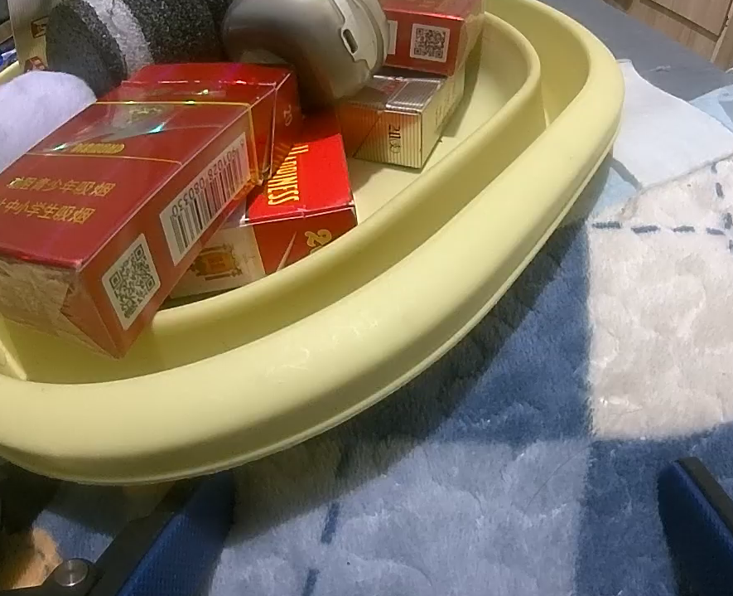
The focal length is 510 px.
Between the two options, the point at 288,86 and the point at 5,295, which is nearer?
the point at 5,295

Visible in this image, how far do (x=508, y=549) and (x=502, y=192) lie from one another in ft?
0.270

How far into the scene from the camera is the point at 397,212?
125 millimetres

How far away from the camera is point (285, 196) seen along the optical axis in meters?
0.138

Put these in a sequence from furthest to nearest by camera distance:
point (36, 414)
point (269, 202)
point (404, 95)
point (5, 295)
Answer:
point (404, 95)
point (269, 202)
point (5, 295)
point (36, 414)

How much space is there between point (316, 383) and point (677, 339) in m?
0.103

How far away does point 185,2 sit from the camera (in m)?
0.181

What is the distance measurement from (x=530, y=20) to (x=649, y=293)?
0.148m

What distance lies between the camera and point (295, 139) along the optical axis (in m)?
0.157

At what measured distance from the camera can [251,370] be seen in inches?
3.53

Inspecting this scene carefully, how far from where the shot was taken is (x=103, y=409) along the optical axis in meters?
0.084

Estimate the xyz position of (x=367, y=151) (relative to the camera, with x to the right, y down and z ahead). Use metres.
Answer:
(-0.001, -0.052, 0.182)

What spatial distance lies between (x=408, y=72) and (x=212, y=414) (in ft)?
0.506

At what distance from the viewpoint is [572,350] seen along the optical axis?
0.129 meters

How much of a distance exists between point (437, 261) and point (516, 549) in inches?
2.54

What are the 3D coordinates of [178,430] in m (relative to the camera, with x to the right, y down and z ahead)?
(-0.033, 0.022, 0.083)

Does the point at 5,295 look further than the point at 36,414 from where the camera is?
Yes

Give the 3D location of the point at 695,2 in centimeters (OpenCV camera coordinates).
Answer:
(103.5, -99.8, 125.1)

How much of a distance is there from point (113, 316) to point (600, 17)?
1.088ft

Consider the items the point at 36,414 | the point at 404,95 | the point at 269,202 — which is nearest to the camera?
the point at 36,414

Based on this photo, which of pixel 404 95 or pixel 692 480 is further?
pixel 404 95

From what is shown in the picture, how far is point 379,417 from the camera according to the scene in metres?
0.123

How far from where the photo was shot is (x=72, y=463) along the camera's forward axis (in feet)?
0.271
